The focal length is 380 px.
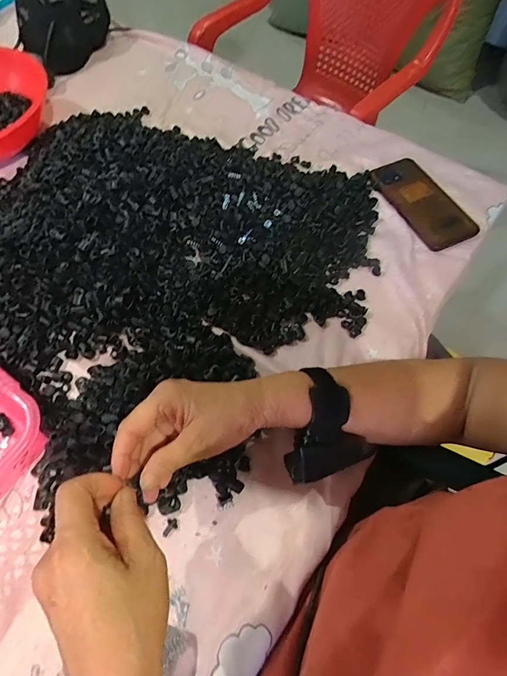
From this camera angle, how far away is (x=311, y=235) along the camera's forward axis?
19.00 inches

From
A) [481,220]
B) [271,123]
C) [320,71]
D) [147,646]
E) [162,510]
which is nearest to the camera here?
[147,646]

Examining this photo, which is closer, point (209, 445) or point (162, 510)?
point (209, 445)

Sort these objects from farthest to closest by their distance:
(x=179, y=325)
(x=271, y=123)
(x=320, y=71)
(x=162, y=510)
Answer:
1. (x=320, y=71)
2. (x=271, y=123)
3. (x=179, y=325)
4. (x=162, y=510)

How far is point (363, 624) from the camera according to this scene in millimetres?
263

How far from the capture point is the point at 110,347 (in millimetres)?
445

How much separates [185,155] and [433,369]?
0.423 metres

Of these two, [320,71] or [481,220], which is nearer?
[481,220]

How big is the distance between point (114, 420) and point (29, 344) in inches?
5.91

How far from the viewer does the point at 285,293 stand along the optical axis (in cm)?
45.9

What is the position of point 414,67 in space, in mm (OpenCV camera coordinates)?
(295, -496, 695)

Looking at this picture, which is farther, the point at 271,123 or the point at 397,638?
the point at 271,123

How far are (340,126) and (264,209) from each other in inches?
9.91

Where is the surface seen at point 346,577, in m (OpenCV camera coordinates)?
(0.074, 0.190, 0.300)

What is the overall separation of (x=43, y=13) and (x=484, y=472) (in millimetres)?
1008

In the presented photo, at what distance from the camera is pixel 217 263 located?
485 millimetres

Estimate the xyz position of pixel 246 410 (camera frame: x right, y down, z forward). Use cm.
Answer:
(-0.6, 5.9, 31.0)

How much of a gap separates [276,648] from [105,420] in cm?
25.6

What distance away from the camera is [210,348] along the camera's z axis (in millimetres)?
416

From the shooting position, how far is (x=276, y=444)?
387mm

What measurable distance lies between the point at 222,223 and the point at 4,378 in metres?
0.301

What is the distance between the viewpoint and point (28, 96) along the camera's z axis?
24.76 inches

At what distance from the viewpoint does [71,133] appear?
0.544m
